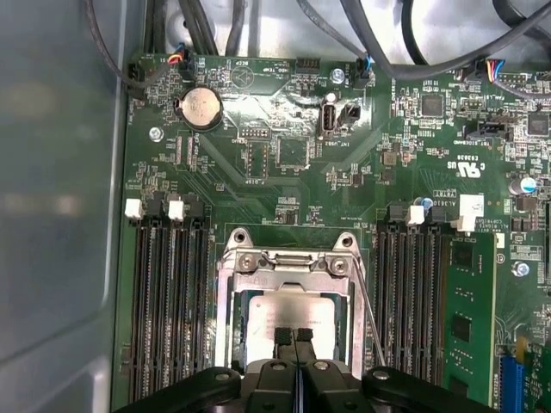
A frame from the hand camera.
**Question:** Tell me the distance from the viewpoint to the point at (340,375). [cm] Number only.
**Answer:** 10.6

**Question:** depth from camera for the point at (146,114)
[cm] Number only.
**Answer:** 18.0

**Question:** How much distance separates the camera from the point at (133,250)? [cm] Number only.
**Answer:** 17.5

**Question:** The point at (184,329) is how far from the camera? [cm] Number only.
**Answer:** 17.4

**Question:** Work out how far the point at (133,250) is from the point at (202,299). [cm] Number only.
**Answer:** 4.4

**Question:** What's the distance to the point at (202,299) from the camera position? [cm] Number only.
**Answer:** 17.5

**Question:** How far does the point at (175,231) lie from the point of view of this shot? [cm] Number only.
**Answer:** 17.3

**Question:** how far away is the point at (410,83) from the camera in this shot
[cm] Number only.
**Answer:** 18.2

